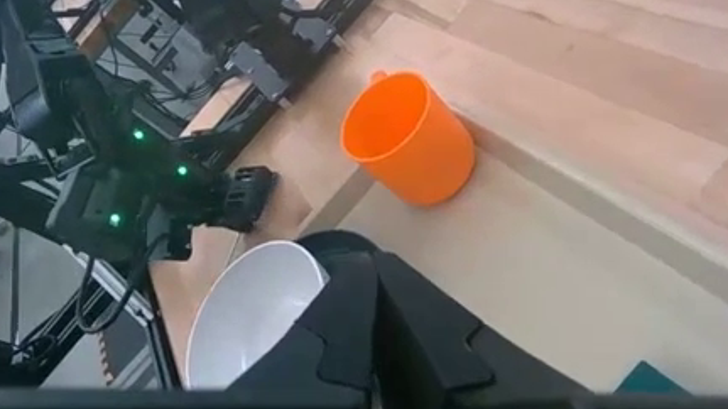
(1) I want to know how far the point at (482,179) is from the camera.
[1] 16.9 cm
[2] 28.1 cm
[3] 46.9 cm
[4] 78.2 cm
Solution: [3] 46.9 cm
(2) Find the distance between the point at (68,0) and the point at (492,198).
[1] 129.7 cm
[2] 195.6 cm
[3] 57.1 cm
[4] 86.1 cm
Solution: [2] 195.6 cm
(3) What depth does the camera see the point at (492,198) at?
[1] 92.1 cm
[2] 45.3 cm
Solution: [2] 45.3 cm
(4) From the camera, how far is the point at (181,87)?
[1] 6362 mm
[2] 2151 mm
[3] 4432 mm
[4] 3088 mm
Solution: [4] 3088 mm
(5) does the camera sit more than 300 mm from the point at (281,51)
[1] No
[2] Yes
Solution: [2] Yes
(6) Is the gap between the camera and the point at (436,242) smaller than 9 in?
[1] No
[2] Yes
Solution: [1] No
